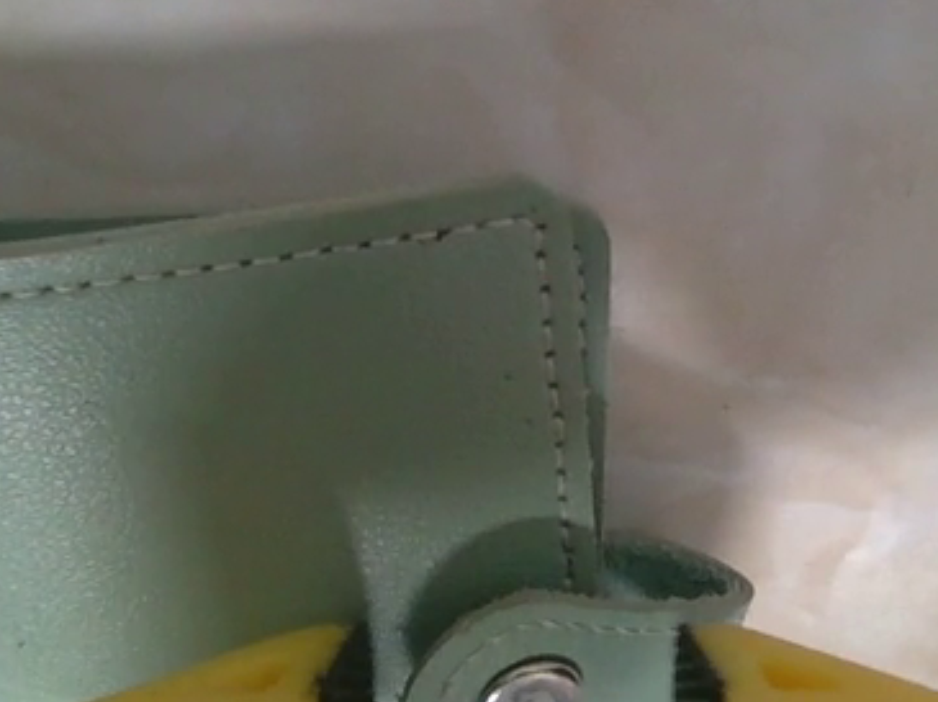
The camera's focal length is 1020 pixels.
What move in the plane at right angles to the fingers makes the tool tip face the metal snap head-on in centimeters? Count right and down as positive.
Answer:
(0.1, 0.2)
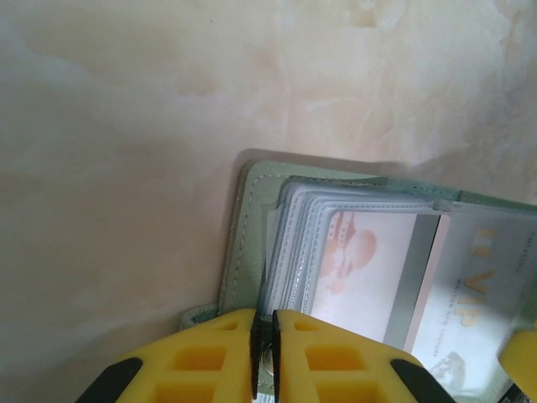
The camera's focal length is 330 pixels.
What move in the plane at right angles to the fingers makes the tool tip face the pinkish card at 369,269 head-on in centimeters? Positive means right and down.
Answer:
(3.4, -0.6)
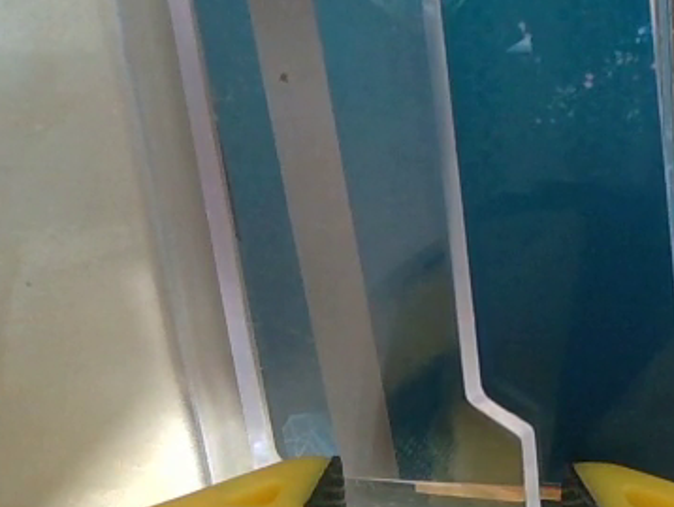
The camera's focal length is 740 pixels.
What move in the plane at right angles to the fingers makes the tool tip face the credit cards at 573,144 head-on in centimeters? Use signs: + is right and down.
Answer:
(1.2, -4.5)
